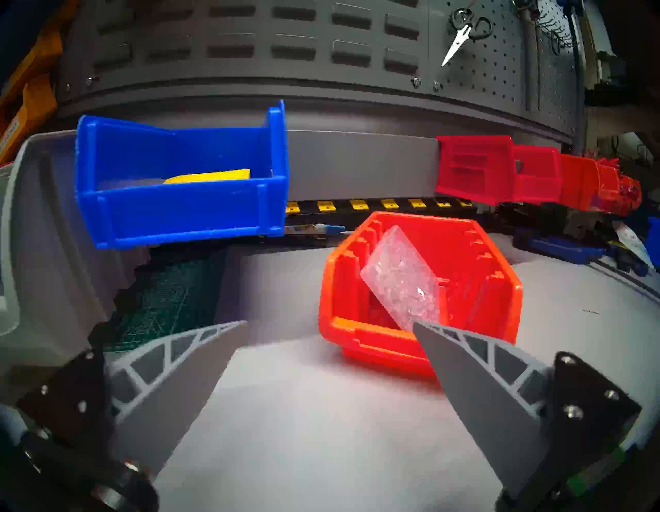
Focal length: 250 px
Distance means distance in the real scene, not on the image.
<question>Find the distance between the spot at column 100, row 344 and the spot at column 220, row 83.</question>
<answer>0.294 metres.</answer>
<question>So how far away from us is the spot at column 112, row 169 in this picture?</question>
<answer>0.124 metres.</answer>
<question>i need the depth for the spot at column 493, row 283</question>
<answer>0.132 metres.</answer>
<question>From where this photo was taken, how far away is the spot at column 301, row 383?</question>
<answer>0.151 metres.</answer>
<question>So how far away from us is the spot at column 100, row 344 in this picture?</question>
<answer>0.166 metres.</answer>
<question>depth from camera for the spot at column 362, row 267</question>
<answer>0.185 metres.</answer>
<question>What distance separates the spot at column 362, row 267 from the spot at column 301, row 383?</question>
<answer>0.089 metres.</answer>
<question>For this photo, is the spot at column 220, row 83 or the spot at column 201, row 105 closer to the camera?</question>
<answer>The spot at column 220, row 83.</answer>
